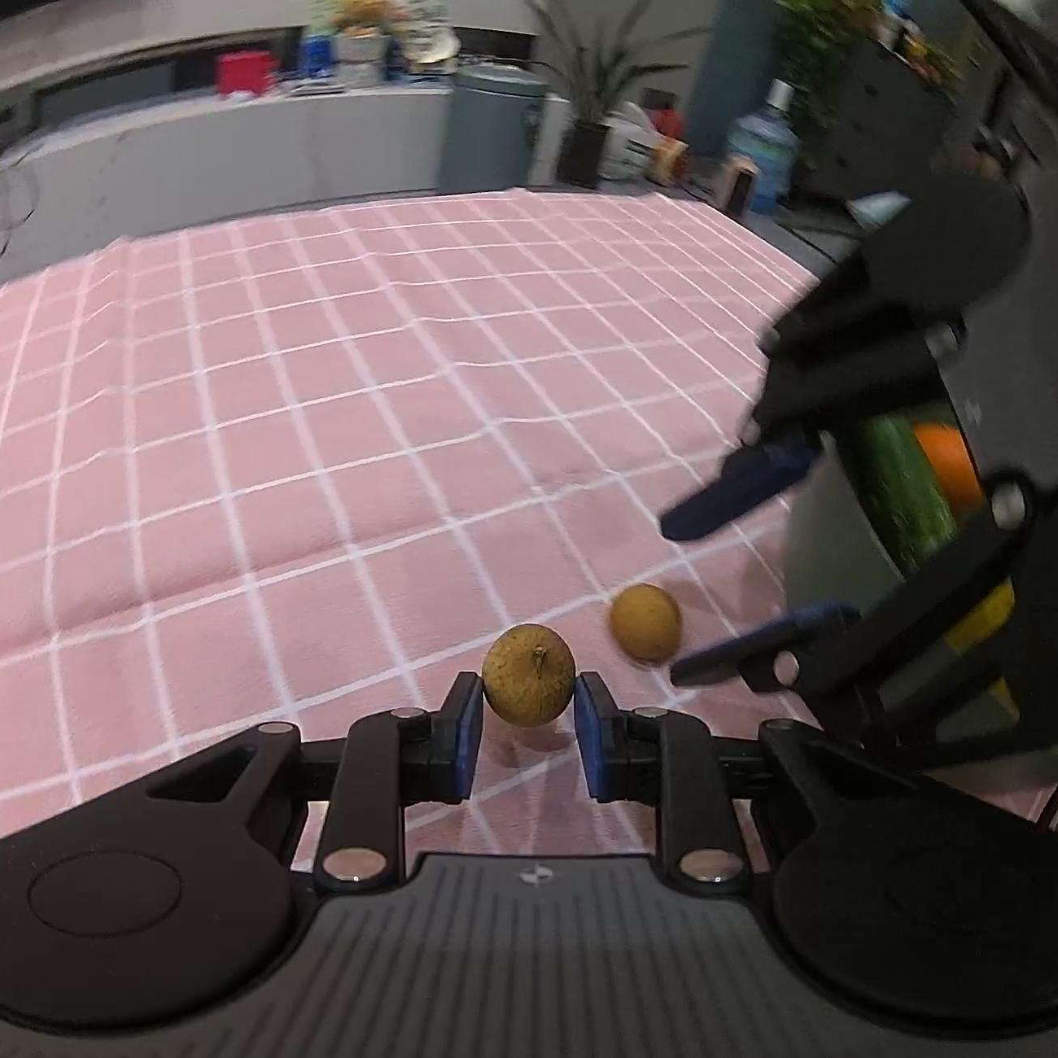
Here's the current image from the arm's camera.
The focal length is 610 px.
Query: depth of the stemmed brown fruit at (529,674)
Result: About 15.5 cm from the camera.
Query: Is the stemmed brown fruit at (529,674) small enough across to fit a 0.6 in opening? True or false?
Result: false
